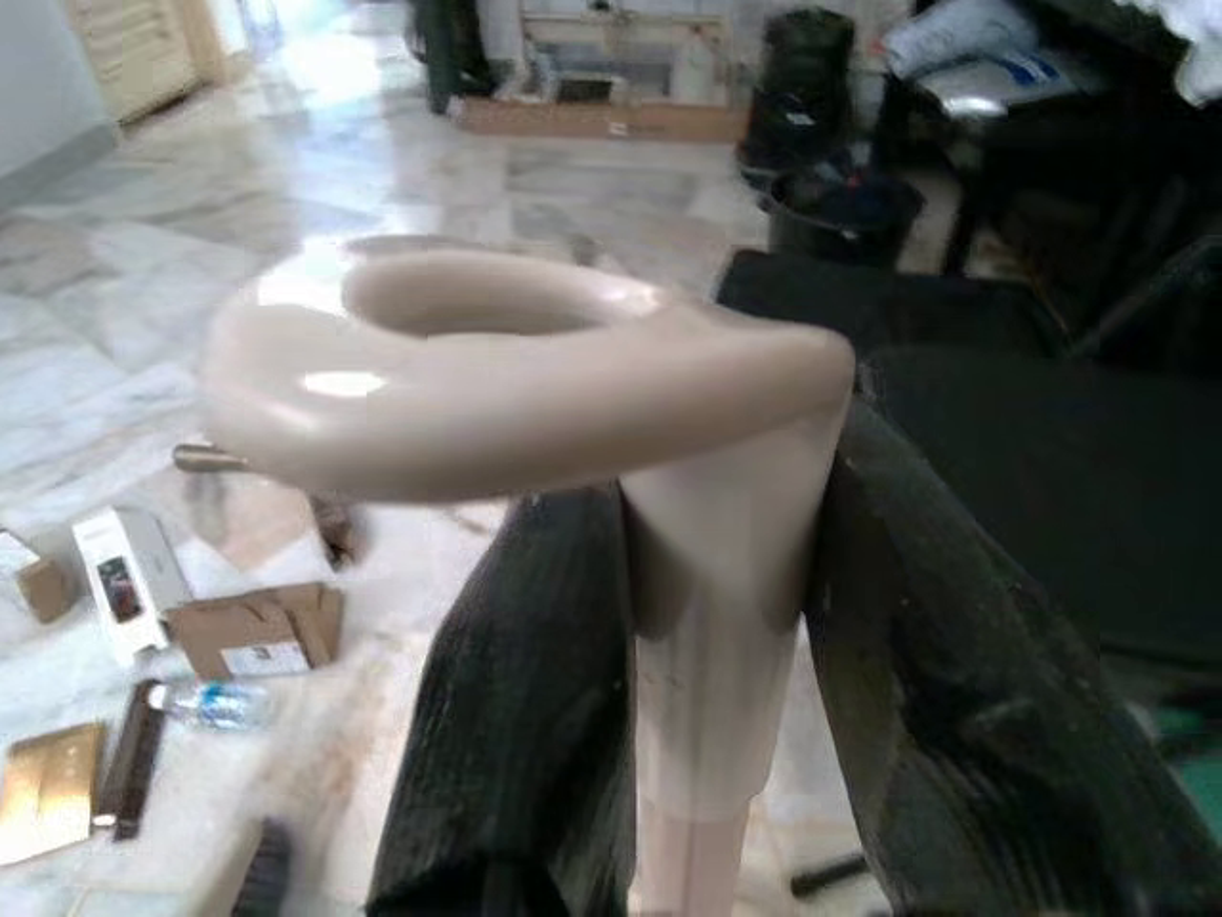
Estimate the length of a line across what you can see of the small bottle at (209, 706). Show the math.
Actual size ≈ 12.8 cm
Edges: (153, 706), (270, 706)
Apparent size = 270 - 153 = 117 px
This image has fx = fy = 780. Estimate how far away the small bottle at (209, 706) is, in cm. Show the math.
Depth = focal length × actual size / apparent size = 780 × 12.8 / 117 = 85.3 cm
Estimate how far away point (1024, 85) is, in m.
1.117
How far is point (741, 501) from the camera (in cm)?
7.0
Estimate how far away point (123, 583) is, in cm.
98.1
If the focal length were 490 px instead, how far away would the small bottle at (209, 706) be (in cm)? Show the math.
Depth = focal length × actual size / apparent size = 490 × 12.8 / 117 = 53.6 cm
